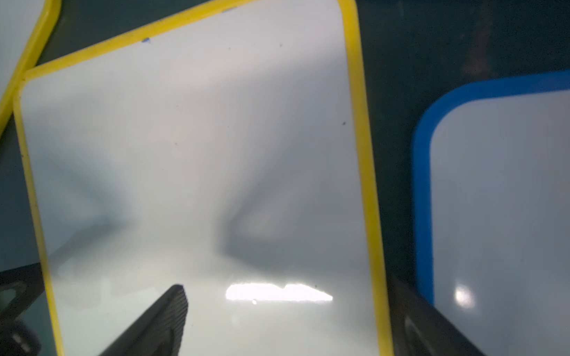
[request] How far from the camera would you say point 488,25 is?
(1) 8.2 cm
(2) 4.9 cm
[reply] 1
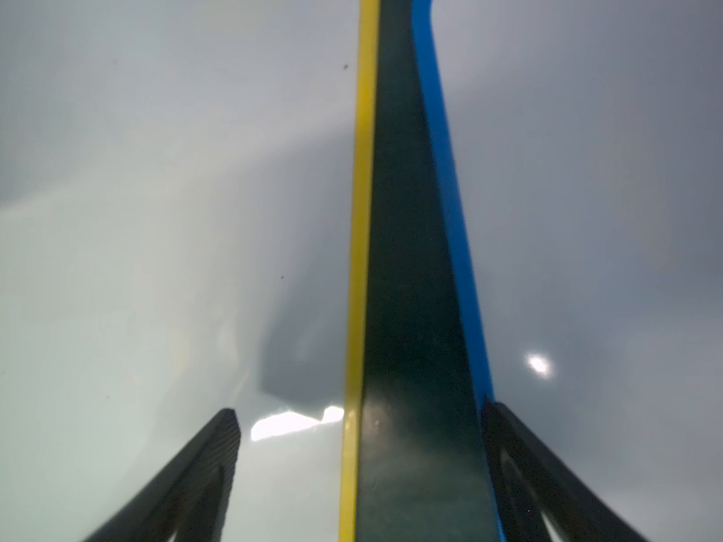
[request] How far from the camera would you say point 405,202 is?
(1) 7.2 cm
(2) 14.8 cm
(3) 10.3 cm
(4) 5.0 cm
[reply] 3
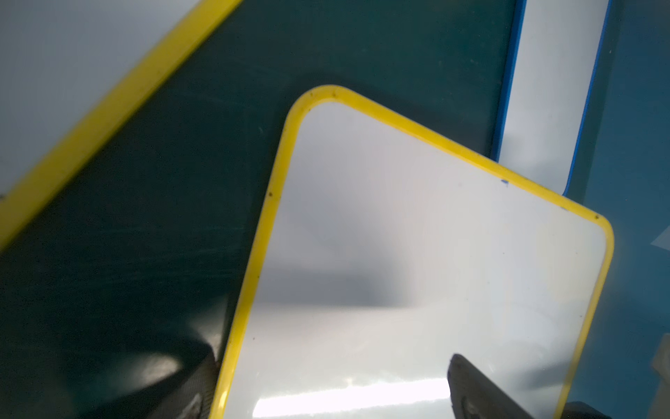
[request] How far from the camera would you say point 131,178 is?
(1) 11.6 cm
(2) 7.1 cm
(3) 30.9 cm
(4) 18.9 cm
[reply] 2
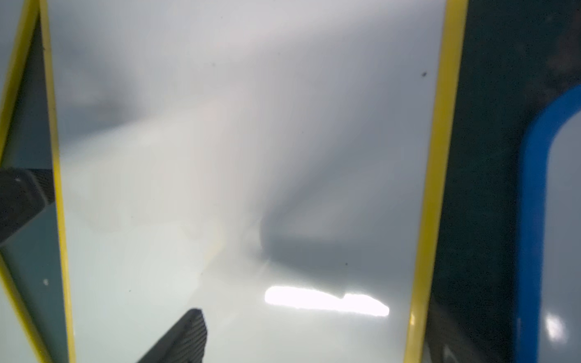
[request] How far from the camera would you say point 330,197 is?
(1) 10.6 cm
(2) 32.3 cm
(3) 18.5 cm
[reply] 1
